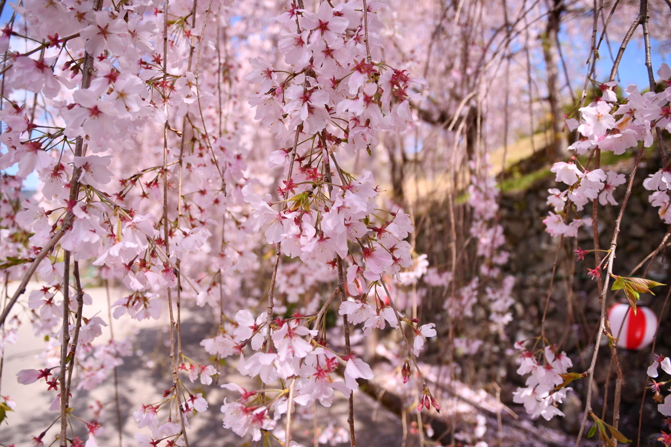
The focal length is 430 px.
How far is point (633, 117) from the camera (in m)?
0.998
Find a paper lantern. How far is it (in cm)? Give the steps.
Pixel: (632, 326)
Opposite edges: (608, 310), (651, 338)
Apparent size = √((651 − 608)² + (338 − 310)²) = 51 px
True size ≈ 26.0 cm
Distance from the camera = focal length × true size ÷ apparent size = 430 × 26.0 ÷ 51 = 219.2 cm
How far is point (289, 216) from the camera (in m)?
0.797
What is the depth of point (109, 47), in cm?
85.5
